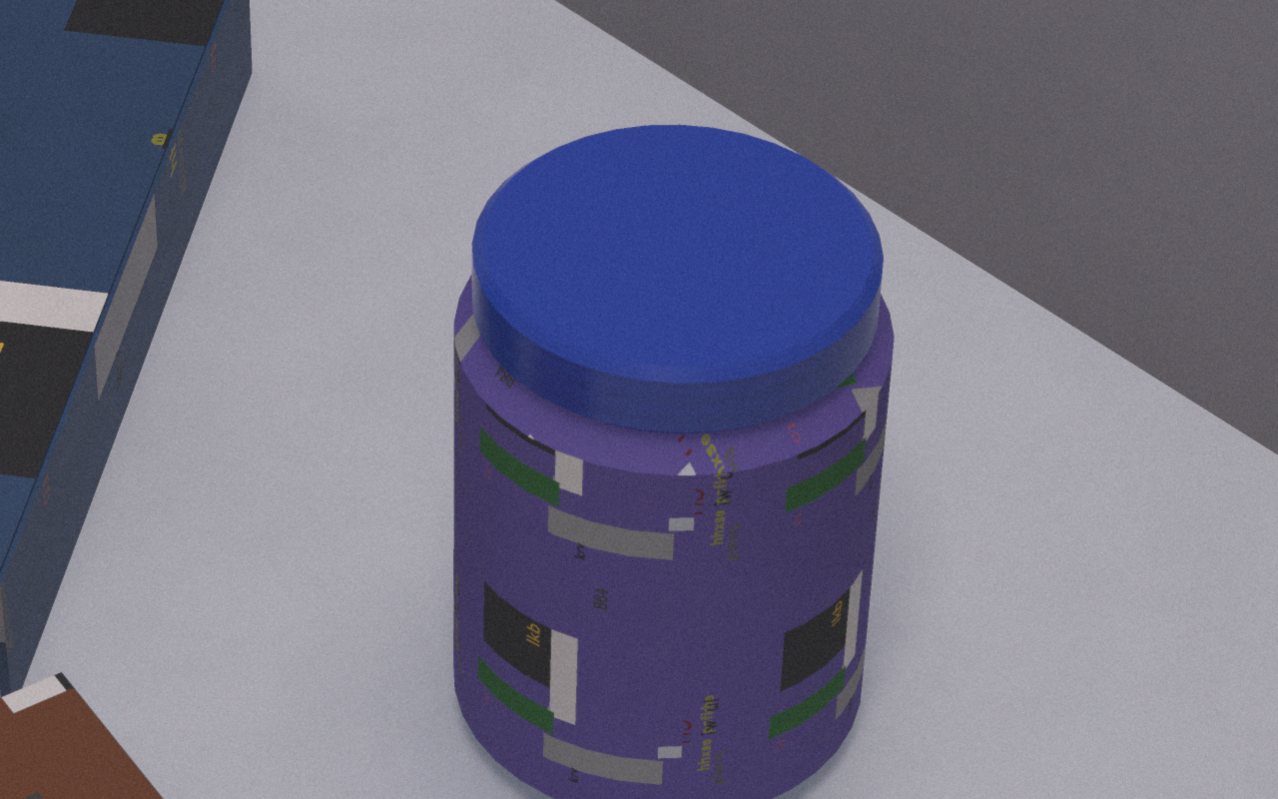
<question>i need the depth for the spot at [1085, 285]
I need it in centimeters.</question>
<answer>113.1</answer>
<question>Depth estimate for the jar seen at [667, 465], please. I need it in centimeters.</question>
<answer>69.3</answer>
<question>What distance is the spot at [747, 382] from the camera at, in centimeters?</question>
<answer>68.6</answer>
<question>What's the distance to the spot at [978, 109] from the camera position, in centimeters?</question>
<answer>113.1</answer>
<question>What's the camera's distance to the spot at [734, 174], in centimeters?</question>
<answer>72.5</answer>
